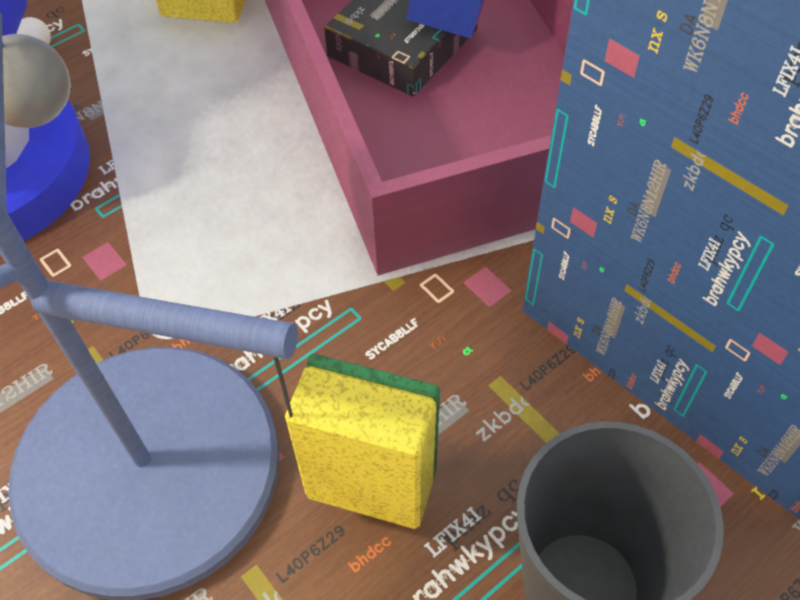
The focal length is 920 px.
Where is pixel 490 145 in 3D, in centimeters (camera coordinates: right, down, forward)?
(6.1, -10.5, 62.6)

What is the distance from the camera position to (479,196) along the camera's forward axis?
0.541 m

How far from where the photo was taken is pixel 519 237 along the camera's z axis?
58.6cm

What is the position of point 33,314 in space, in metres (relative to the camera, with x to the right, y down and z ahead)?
(-0.223, 0.009, 0.561)

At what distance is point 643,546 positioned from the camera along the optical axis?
1.461 ft

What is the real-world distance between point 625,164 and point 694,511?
0.152m

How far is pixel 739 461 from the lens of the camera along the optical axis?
0.486 meters

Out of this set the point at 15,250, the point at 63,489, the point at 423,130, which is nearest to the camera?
the point at 15,250

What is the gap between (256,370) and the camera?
536 millimetres

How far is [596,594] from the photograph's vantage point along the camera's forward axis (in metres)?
0.457

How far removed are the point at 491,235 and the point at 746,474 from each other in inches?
8.03

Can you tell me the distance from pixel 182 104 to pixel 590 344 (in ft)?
1.112

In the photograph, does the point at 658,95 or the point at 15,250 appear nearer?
the point at 15,250

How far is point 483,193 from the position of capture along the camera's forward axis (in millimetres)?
540

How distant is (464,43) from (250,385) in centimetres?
31.9

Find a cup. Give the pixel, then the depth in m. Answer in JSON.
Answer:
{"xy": [616, 518], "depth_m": 0.451}

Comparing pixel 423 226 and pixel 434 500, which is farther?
pixel 423 226

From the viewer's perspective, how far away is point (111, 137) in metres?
0.641
